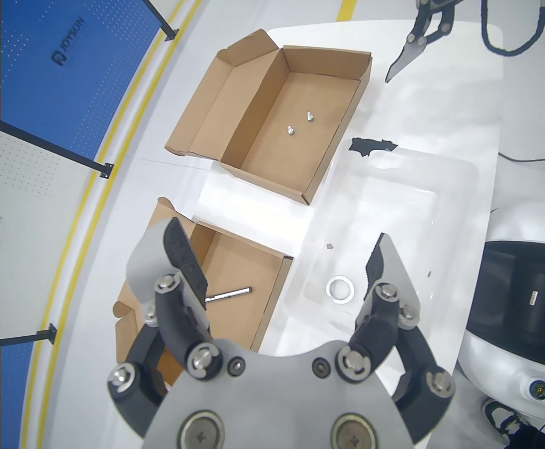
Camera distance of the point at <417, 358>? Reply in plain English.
Roughly 0.07 m from the viewpoint.

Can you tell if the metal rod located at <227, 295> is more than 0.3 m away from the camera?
yes

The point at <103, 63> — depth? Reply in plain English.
1.45 m.

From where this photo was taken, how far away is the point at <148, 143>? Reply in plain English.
It's 1.60 m away.

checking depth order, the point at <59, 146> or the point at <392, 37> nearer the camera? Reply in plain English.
the point at <392, 37>

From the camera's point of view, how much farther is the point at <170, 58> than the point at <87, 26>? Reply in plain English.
Approximately 0.46 m.

